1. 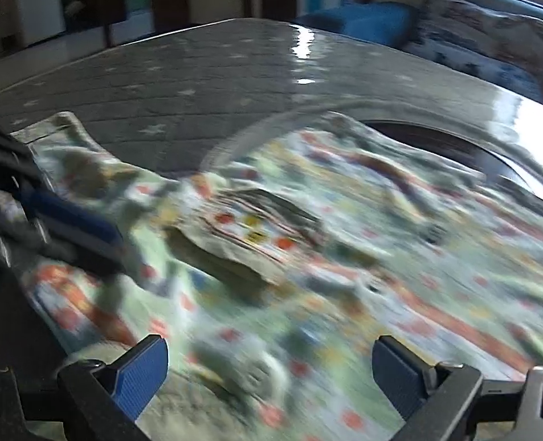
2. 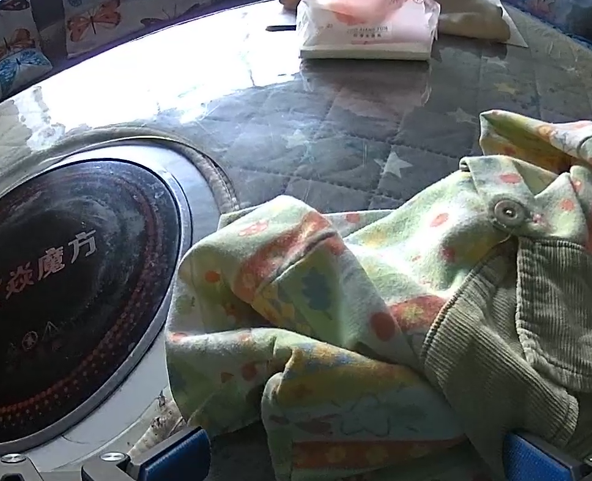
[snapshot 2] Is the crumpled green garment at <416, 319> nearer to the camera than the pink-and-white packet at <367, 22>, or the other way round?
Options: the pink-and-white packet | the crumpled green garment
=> the crumpled green garment
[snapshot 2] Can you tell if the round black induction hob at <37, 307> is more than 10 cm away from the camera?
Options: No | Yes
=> Yes
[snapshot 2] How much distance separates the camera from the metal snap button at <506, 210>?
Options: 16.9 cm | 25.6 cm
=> 16.9 cm
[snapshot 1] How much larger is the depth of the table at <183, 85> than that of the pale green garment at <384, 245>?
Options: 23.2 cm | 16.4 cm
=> 23.2 cm
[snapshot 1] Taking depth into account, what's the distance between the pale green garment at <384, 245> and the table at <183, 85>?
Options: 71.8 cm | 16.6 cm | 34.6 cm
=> 34.6 cm
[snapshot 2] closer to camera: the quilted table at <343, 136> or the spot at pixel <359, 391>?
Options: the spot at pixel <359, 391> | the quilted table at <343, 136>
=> the spot at pixel <359, 391>
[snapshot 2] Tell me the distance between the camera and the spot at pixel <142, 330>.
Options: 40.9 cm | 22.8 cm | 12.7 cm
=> 22.8 cm
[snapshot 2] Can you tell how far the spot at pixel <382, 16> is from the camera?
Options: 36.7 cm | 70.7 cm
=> 36.7 cm
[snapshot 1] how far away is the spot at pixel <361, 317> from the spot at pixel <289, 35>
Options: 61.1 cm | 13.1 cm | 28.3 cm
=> 61.1 cm
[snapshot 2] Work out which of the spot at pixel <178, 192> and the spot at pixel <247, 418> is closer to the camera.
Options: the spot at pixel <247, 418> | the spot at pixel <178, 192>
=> the spot at pixel <247, 418>
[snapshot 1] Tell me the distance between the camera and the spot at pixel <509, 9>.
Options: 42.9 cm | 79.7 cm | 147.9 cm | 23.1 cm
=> 147.9 cm
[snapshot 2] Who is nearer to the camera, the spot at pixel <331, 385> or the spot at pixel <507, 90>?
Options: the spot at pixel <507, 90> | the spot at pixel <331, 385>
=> the spot at pixel <331, 385>
